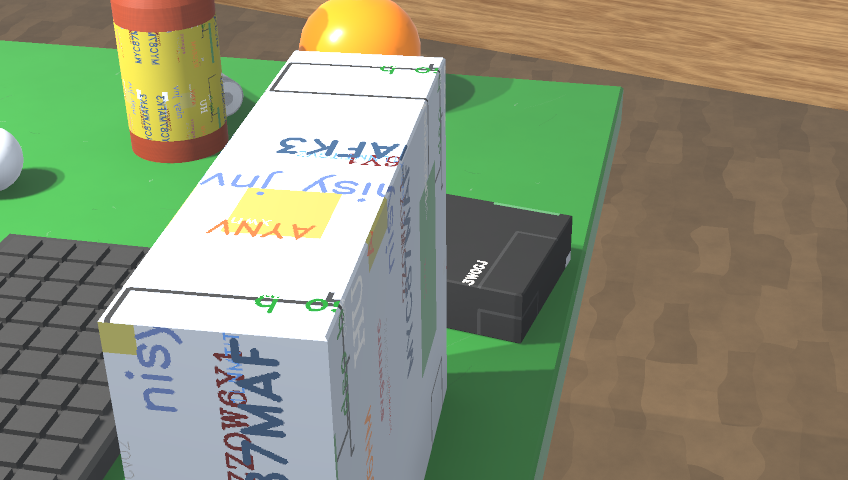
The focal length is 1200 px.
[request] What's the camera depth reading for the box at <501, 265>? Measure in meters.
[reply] 0.58
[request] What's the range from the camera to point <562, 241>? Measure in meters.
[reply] 0.61
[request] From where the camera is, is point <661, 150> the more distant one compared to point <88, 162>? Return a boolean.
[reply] True
